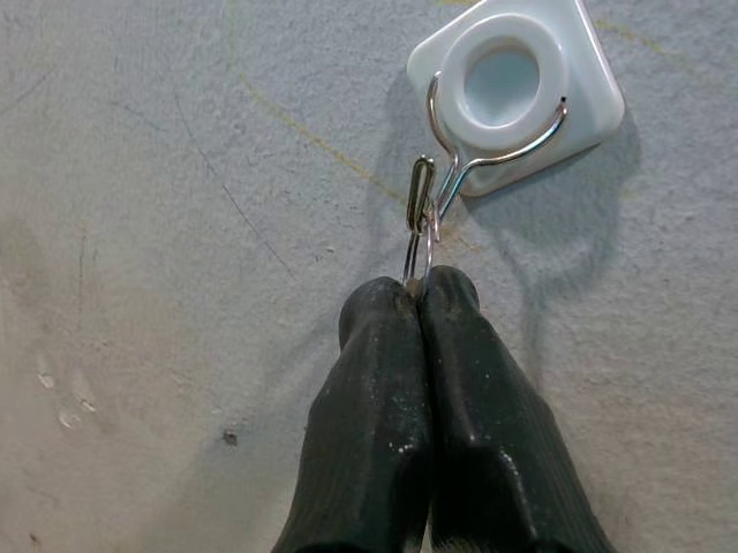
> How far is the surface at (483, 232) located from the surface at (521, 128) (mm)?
about 30 millimetres
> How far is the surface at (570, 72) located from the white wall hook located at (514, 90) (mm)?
about 12 millimetres
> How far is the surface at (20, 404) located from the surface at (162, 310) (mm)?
about 168 millimetres
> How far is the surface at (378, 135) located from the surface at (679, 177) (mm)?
about 76 millimetres
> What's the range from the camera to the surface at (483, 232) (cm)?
about 12.9 centimetres
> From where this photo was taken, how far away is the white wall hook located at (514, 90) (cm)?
about 11.1 centimetres
